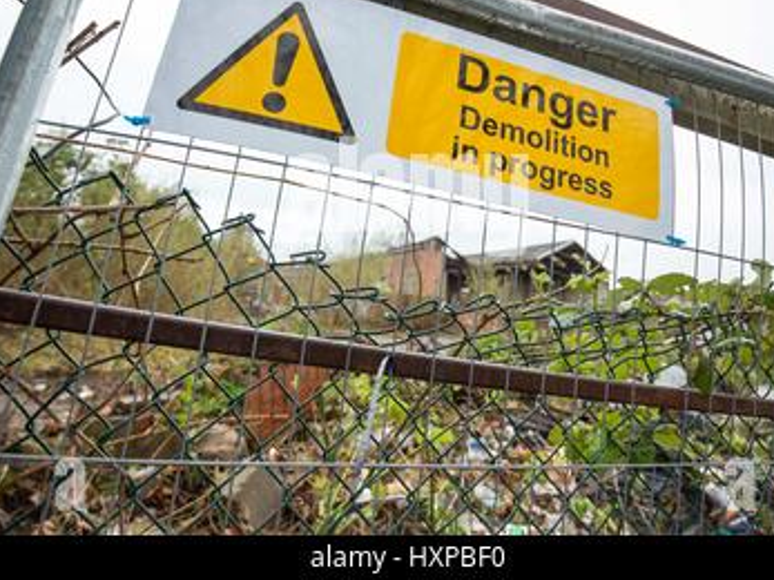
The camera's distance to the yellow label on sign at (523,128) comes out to 65.7 centimetres.
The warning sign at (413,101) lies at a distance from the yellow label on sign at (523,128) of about 13.8 centimetres.
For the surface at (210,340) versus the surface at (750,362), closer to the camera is the surface at (210,340).
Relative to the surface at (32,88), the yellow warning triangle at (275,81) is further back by 11.6 centimetres.
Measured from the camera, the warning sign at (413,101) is 61.9 centimetres away.
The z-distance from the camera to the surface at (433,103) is 62.6 centimetres.
